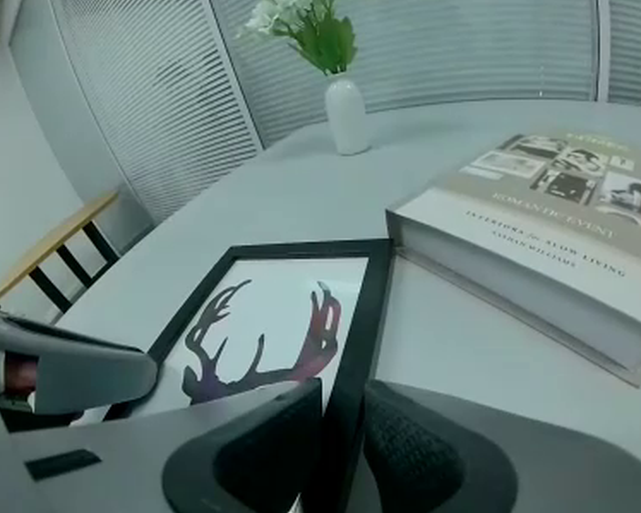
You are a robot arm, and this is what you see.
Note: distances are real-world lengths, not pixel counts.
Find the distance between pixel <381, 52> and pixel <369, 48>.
3.5 centimetres
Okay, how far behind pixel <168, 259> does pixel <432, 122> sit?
15.3 centimetres
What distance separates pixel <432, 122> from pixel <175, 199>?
135.1 centimetres
